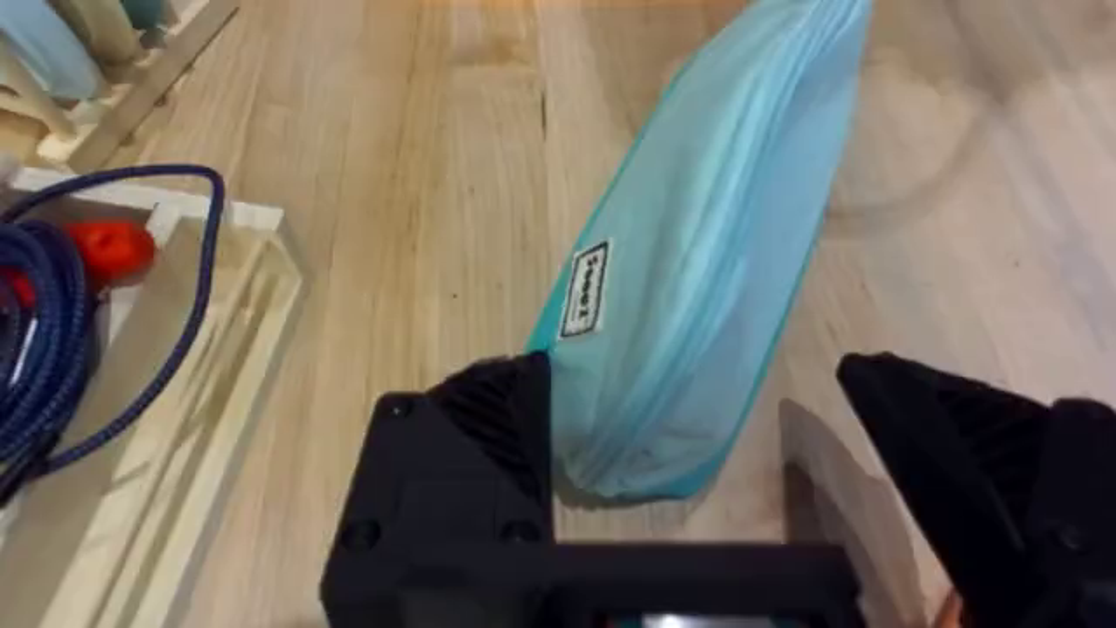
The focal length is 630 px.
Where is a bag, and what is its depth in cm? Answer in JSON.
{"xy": [665, 313], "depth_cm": 15.7}
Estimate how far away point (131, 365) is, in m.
0.202
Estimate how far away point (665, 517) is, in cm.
22.2
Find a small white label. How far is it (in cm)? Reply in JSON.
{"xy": [583, 313], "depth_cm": 20.3}
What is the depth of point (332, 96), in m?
0.306
